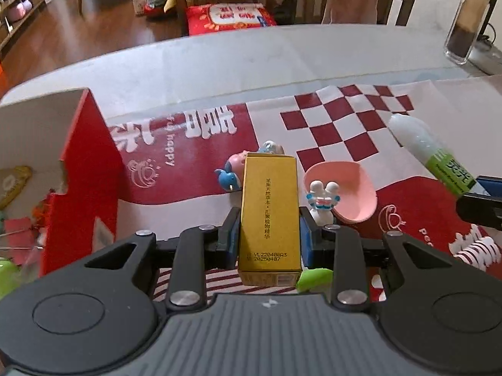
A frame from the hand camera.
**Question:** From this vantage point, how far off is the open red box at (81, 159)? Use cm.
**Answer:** 19.4 centimetres

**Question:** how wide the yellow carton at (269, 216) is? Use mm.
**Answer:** 27 millimetres

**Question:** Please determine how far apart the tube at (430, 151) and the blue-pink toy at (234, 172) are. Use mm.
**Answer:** 173 millimetres

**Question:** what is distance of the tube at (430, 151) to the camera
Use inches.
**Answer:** 6.0 inches

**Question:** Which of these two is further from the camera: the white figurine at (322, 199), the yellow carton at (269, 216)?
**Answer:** The white figurine

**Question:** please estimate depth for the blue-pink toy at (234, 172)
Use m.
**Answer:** 0.265 metres

